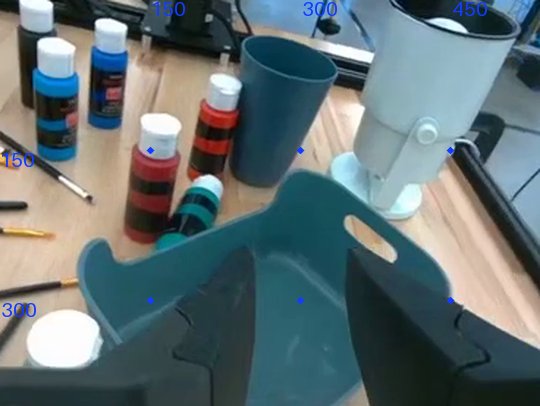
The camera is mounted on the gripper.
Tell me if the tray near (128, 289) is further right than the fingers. no
